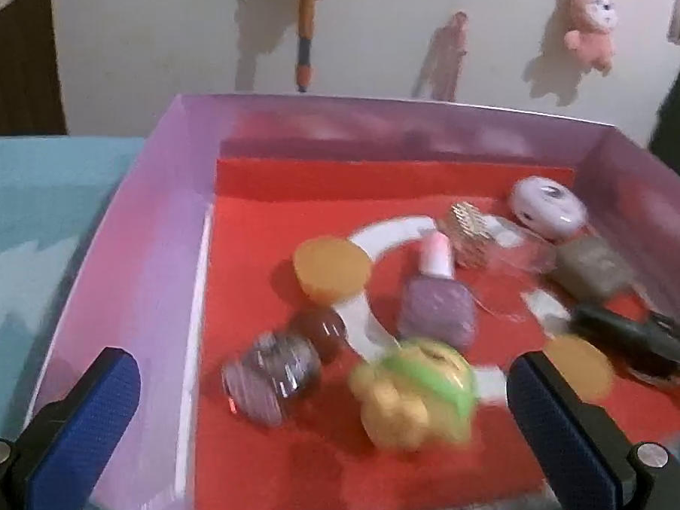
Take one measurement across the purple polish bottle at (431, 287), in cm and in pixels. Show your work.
Real size ≈ 3.2 cm
Opposite edges: (408, 282), (473, 296)
Size in pixels = √((473 − 408)² + (296 − 282)²) = 66 px
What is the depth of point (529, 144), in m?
0.304
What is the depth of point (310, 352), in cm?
17.1
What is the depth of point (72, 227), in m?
0.259
